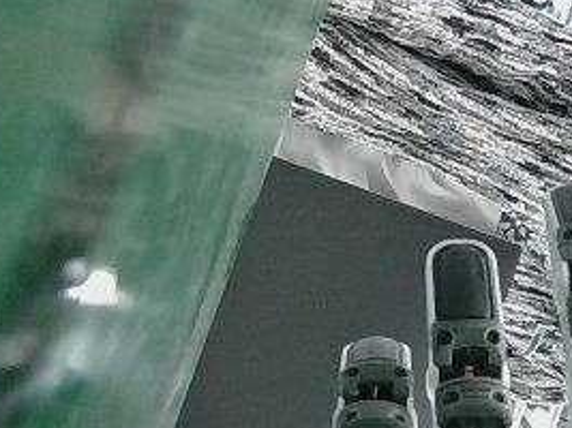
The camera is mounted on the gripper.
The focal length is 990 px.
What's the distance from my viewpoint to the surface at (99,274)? 14.0 centimetres.
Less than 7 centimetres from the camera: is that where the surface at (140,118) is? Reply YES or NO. NO.
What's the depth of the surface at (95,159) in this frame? 12.0 centimetres.
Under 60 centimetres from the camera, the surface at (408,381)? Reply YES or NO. YES.
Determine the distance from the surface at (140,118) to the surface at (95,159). 1.4 centimetres.
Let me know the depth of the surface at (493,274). 27.3 centimetres.
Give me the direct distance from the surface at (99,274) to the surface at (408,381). 12.3 centimetres.
